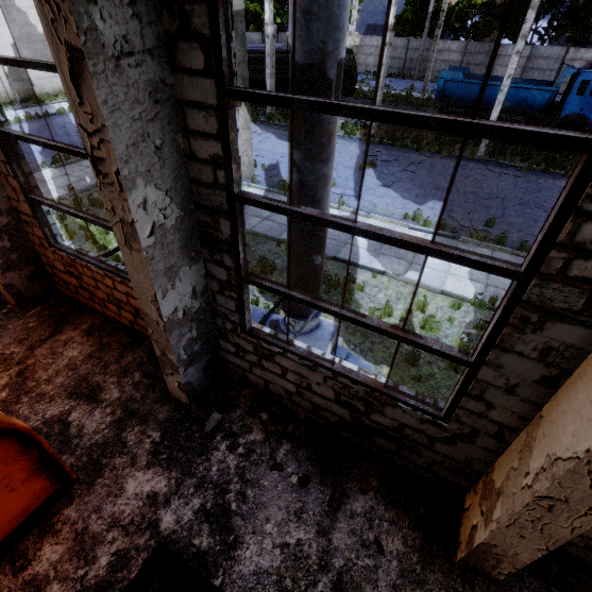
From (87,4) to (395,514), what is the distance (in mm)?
5845

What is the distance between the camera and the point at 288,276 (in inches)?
208

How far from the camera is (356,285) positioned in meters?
8.63

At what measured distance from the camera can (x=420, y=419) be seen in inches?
160

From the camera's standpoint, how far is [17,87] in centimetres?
2327

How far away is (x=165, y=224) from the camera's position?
3.65 metres

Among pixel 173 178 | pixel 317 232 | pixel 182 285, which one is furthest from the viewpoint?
pixel 317 232

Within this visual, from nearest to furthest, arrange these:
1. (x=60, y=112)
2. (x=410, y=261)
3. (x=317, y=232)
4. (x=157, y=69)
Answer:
(x=157, y=69) → (x=317, y=232) → (x=410, y=261) → (x=60, y=112)

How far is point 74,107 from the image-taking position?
2.81m

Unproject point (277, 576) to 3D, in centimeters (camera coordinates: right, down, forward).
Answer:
(-20, 317, 386)

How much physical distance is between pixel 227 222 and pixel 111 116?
4.73ft

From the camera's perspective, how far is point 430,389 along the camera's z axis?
21.1 ft

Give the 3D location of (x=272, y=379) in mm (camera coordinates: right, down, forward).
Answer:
(-357, 1285, 5229)

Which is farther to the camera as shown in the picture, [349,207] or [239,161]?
[349,207]

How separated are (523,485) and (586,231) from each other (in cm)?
221

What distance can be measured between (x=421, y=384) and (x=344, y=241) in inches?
209

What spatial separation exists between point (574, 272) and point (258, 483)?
4.22 metres

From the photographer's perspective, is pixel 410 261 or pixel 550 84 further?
pixel 550 84

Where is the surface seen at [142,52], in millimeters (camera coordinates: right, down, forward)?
(-1272, -2026, 2815)

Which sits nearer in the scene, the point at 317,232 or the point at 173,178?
the point at 173,178

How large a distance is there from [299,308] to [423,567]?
3598mm

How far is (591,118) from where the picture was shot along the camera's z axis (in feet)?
54.9

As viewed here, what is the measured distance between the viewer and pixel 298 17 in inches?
128
